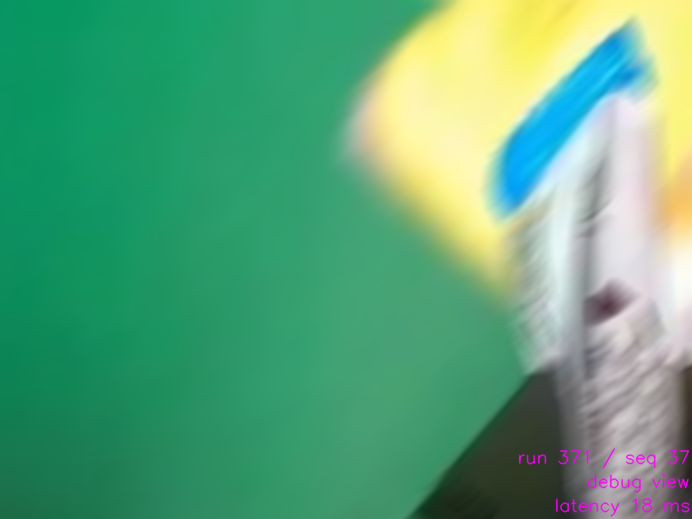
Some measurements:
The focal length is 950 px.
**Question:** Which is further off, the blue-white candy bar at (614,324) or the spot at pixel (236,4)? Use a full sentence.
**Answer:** Between the blue-white candy bar at (614,324) and the spot at pixel (236,4), the more distant from the lens is the spot at pixel (236,4).

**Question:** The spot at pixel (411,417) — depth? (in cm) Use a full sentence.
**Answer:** From the viewpoint of this photo, the spot at pixel (411,417) is 20.4 cm away.

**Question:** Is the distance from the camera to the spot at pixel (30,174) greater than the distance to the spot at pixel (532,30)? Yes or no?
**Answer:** yes

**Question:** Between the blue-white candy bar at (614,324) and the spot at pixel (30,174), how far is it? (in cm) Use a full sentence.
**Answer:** The blue-white candy bar at (614,324) lies at a distance from the spot at pixel (30,174) of about 17.9 cm.

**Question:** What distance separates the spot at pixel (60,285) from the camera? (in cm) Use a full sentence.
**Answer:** The estimated depth of the spot at pixel (60,285) from the camera is 23.3 cm.

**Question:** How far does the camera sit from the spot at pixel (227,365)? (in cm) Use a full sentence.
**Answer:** The camera's distance to the spot at pixel (227,365) comes out to 21.8 cm.

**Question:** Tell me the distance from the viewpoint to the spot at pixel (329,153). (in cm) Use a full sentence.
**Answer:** In camera coordinates, the spot at pixel (329,153) has a depth of 21.7 cm.

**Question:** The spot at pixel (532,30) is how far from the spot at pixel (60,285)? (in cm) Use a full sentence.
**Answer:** Measured in 3D, the distance from the spot at pixel (60,285) to the spot at pixel (532,30) is 12.4 cm.

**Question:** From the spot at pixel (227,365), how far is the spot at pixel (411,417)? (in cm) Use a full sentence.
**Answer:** distance from the spot at pixel (227,365) to the spot at pixel (411,417) is roughly 4.4 cm

